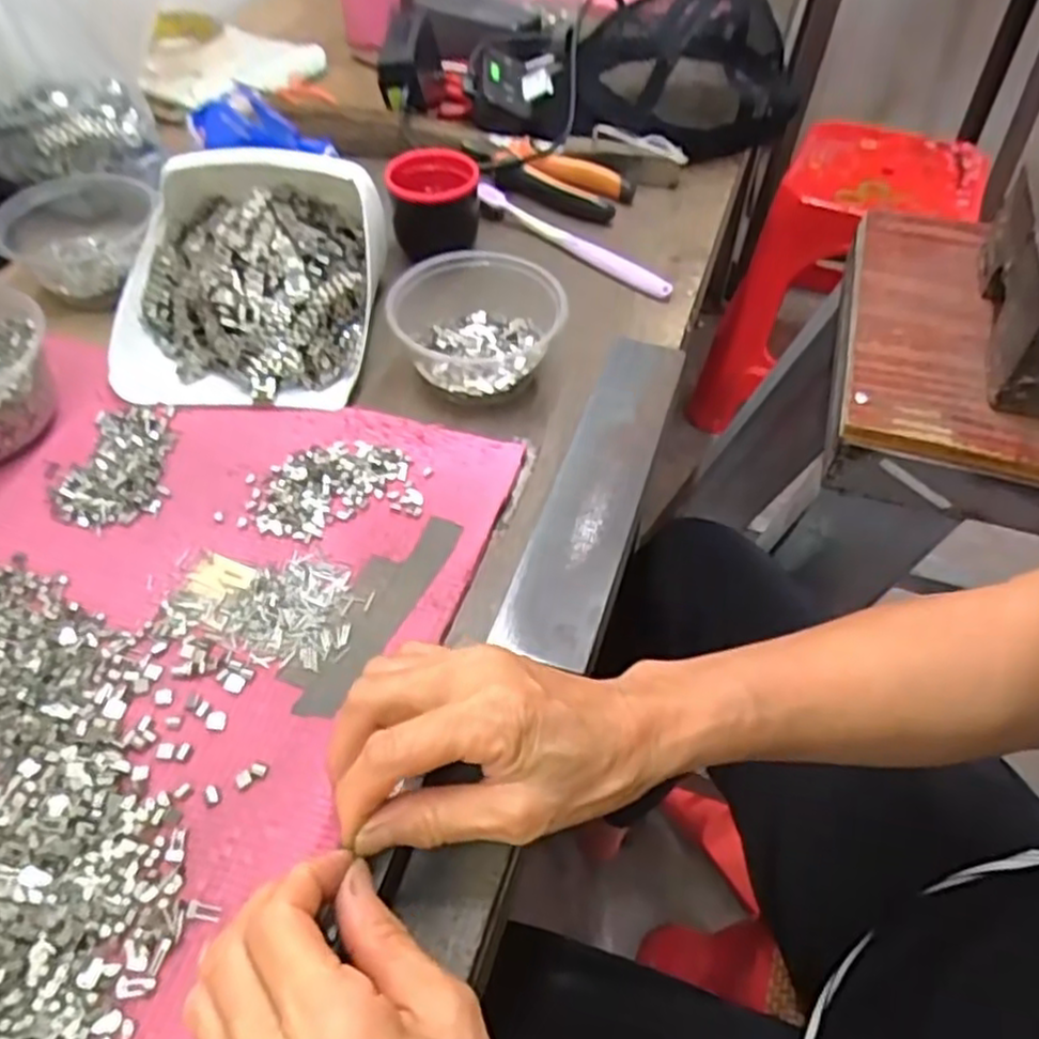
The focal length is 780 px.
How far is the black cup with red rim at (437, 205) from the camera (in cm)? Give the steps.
Opposite edges: (424, 147), (424, 259)
Real size across the line of sight: about 8.1 cm
Size in pixels = 259 - 147 = 112 px
Depth = focal length * real size / size in pixels = 780 * 8.1 / 112 = 56.4 cm
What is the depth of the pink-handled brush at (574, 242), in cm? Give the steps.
Opposite edges: (477, 190), (670, 296)
Real size across the line of sight: about 16.6 cm
Size in pixels = sqrt((670 - 477)^2 + (296 - 190)^2) = 220 px
Depth = focal length * real size / size in pixels = 780 * 16.6 / 220 = 58.9 cm
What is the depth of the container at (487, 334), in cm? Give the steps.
Opposite edges: (385, 314), (568, 314)
Real size across the line of sight: about 11.6 cm
Size in pixels = 568 - 385 = 183 px
Depth = focal length * real size / size in pixels = 780 * 11.6 / 183 = 49.4 cm
